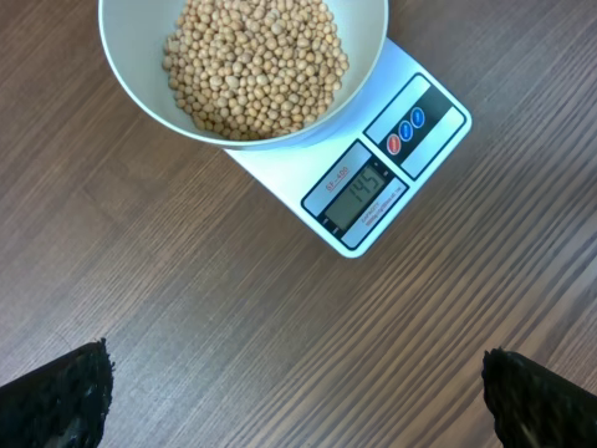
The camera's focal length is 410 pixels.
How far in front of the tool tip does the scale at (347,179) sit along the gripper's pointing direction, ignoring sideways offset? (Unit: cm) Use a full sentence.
Along the gripper's pointing direction, the scale at (347,179) lies ahead of the fingertips by 21.9 centimeters.

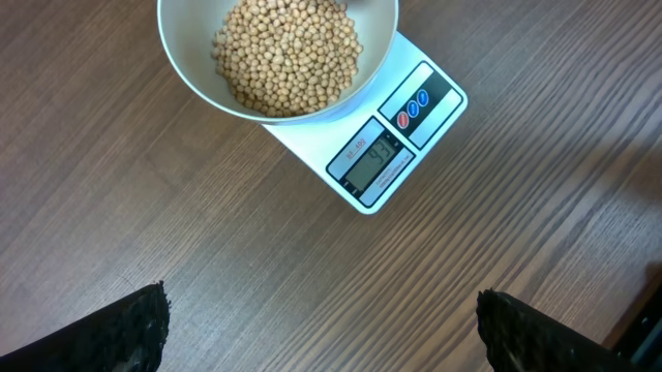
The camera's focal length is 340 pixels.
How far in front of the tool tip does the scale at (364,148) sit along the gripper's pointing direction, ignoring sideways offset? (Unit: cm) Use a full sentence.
Along the gripper's pointing direction, the scale at (364,148) lies ahead of the fingertips by 21.9 centimeters.

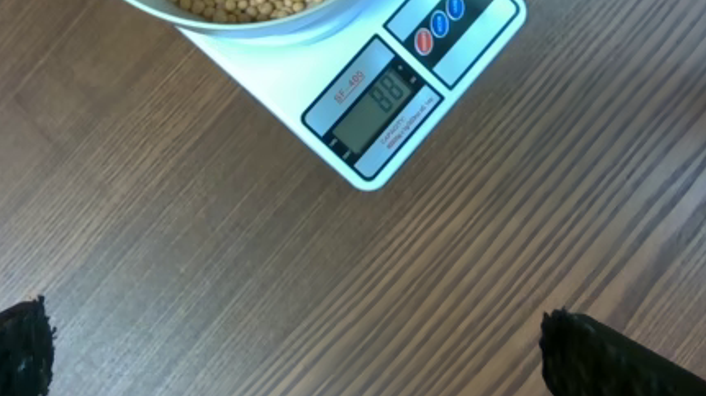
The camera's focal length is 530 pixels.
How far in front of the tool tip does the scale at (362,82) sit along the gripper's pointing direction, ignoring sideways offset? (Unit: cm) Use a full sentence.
Along the gripper's pointing direction, the scale at (362,82) lies ahead of the fingertips by 22.0 centimeters.

